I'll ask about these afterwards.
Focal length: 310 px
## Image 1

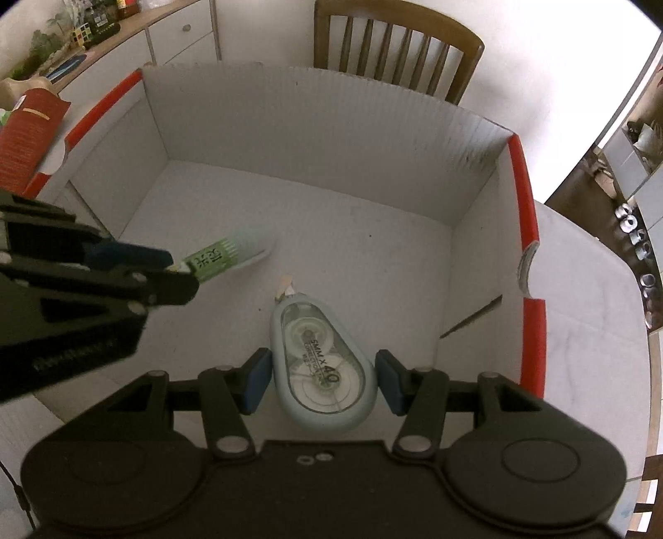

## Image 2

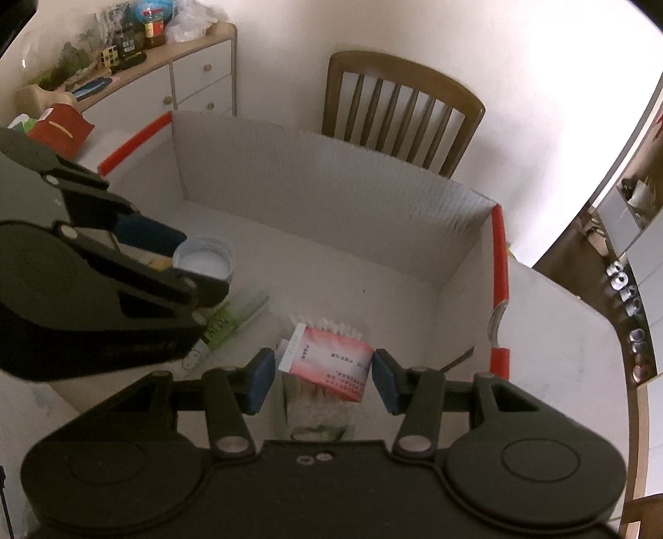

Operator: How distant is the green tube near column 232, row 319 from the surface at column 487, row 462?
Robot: 19.6 centimetres
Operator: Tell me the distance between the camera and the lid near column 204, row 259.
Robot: 18.4 centimetres
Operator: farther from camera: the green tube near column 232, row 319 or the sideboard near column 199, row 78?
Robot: the sideboard
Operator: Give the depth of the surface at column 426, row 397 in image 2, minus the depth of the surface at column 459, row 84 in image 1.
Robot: -55.1 centimetres
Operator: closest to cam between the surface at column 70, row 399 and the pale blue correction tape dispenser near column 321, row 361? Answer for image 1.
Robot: the pale blue correction tape dispenser near column 321, row 361
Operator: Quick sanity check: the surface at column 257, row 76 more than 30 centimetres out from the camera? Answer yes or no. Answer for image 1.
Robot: no
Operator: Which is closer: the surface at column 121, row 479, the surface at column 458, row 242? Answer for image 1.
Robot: the surface at column 121, row 479
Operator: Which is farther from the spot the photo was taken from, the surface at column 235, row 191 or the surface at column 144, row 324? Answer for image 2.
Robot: the surface at column 235, row 191
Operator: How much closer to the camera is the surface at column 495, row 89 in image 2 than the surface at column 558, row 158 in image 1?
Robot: 13.5 centimetres
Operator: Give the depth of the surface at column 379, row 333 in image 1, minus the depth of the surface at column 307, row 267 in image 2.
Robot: -6.7 centimetres
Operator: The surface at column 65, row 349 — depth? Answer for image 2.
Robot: 5.2 centimetres
